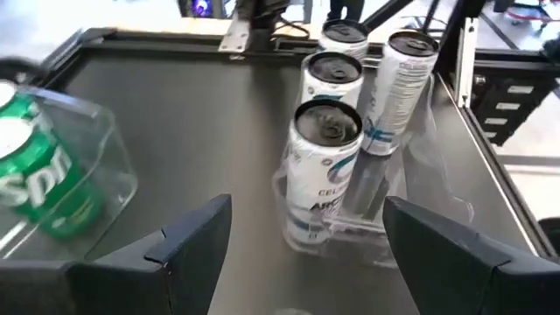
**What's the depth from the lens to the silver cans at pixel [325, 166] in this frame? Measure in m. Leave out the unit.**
0.215

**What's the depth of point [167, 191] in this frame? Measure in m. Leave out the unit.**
0.363

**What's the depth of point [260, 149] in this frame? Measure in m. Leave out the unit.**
0.415

